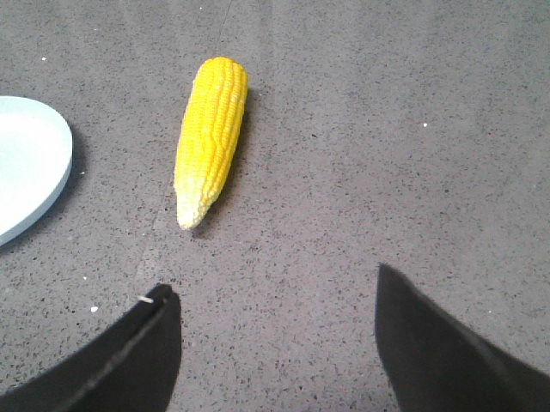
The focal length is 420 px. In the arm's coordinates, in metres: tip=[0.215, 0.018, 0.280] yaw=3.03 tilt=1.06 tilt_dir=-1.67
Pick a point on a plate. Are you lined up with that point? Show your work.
Plate: at (35, 133)
Where the gripper would land, going straight down: below the picture
Error right in the picture ≈ -0.230 m
Error up in the picture ≈ 0.253 m
Picture right, in the arm's axes = (cos(yaw), sin(yaw)) = (cos(3.03), sin(3.03)) = (-0.994, 0.111)
Picture up, in the arm's axes = (-sin(yaw), cos(yaw)) = (-0.111, -0.994)
Move = error right × picture right + error up × picture up = -0.230 × (-0.994, 0.111) + 0.253 × (-0.111, -0.994) = (0.201, -0.277) m
Target = tip + move = (0.215, 0.018) + (0.201, -0.277) = (0.416, -0.259) m
Distance to move = √(0.201² + (-0.277)²) = 0.342 m
Lined up (within 0.02 m)? 0.342 ≥ 0.02, so no
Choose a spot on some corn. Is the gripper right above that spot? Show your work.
Corn: at (210, 126)
Where the gripper would land, going straight down: below the picture
Error right in the picture ≈ -0.059 m
Error up in the picture ≈ 0.219 m
Picture right, in the arm's axes = (cos(yaw), sin(yaw)) = (cos(3.03), sin(3.03)) = (-0.994, 0.111)
Picture up, in the arm's axes = (-sin(yaw), cos(yaw)) = (-0.111, -0.994)
Move = error right × picture right + error up × picture up = -0.059 × (-0.994, 0.111) + 0.219 × (-0.111, -0.994) = (0.034, -0.224) m
Target = tip + move = (0.215, 0.018) + (0.034, -0.224) = (0.249, -0.206) m
Distance to move = √(0.034² + (-0.224)²) = 0.227 m
Lined up (within 0.02 m)? 0.227 ≥ 0.02, so no
